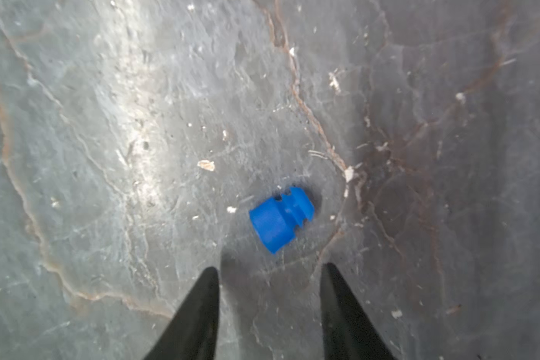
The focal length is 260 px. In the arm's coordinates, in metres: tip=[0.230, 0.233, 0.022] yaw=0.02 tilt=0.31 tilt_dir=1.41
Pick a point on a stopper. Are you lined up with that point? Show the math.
Stopper: pixel (279, 219)
Spot straight below the gripper: (266, 268)
Gap right in the image ≈ 0.005 m
Gap up in the image ≈ 0.023 m
Image right, in the arm's axes = (cos(yaw), sin(yaw)) = (cos(0.02), sin(0.02)) = (1.000, 0.020)
Image up, in the arm's axes = (-sin(yaw), cos(yaw)) = (-0.020, 1.000)
Move = gap right × image right + gap up × image up = 0.005 × (1.000, 0.020) + 0.023 × (-0.020, 1.000) = (0.005, 0.023) m
New position = tip + move = (0.230, 0.233) + (0.005, 0.023) = (0.235, 0.256) m
Distance to move = √(0.005² + 0.023²) = 0.024 m
Lined up (within 0.02 m)? 0.024 ≥ 0.02, so no
